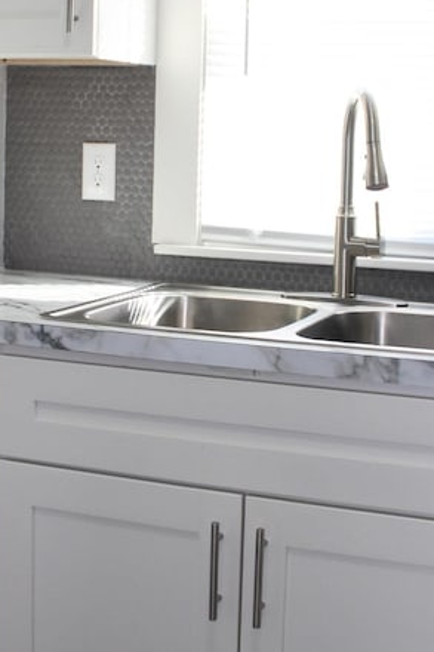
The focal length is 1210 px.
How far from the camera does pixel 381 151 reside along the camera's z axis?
2.33 metres

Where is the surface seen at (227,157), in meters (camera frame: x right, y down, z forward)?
(0.02, -0.36, 2.60)

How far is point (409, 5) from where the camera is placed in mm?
2405

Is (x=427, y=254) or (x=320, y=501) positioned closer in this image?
(x=320, y=501)

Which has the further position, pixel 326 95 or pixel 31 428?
pixel 326 95

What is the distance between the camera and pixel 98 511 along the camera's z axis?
2088mm

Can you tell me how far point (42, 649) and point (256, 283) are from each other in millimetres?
874

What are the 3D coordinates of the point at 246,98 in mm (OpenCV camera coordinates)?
(64, -485, 2563)

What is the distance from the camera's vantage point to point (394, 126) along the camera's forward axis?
2.45m

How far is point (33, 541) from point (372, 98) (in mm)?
1036

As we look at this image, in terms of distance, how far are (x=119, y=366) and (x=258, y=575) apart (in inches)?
16.0

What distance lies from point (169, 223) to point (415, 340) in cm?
62

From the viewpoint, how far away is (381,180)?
2.27 meters

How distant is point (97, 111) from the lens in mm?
2694

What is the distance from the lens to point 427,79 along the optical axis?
2417 millimetres

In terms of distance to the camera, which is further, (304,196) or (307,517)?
(304,196)

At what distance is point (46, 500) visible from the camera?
2123 millimetres

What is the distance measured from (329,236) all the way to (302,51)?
39 centimetres

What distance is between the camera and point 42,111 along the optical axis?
108 inches

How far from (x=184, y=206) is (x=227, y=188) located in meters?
0.10

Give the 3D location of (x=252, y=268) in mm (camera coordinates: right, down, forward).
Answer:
(76, -123, 2601)
